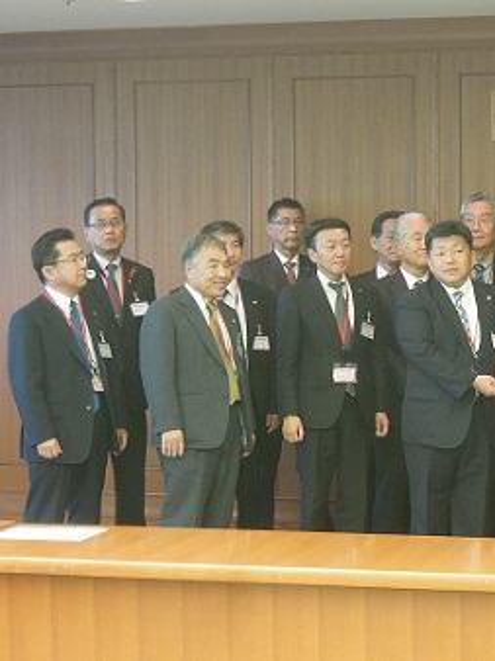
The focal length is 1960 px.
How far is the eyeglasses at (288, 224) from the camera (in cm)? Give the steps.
Edge pixels: (271, 223), (306, 224)
Actual span ≈ 16.4 cm
Span in pixels = √((306 − 271)² + (224 − 223)²) = 35 px
Distance = focal length × actual span / span in pixels = 1960 × 16.4 / 35 = 918.4 cm
